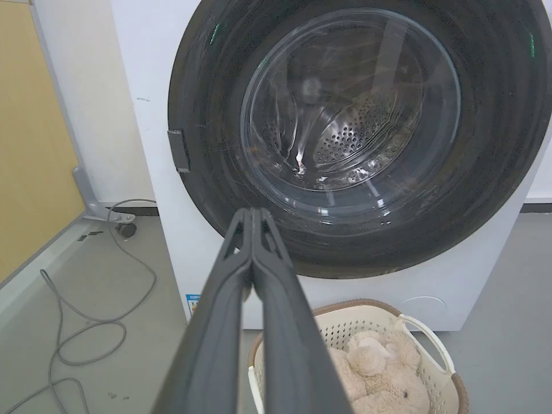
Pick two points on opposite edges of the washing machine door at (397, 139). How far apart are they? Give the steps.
Physical size: about 48.4 cm
Edge pixels: (170, 139), (542, 139)
Size in pixels = 542 - 170 = 372 px
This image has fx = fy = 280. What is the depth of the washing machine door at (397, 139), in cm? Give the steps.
Distance from the camera = focal length * physical size / size in pixels = 280 * 48.4 / 372 = 36.4 cm
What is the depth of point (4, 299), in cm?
75.4
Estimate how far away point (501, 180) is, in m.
0.376
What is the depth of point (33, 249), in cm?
83.3
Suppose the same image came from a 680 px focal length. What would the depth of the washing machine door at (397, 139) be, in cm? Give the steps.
Distance from the camera = focal length * physical size / size in pixels = 680 * 48.4 / 372 = 88.5 cm
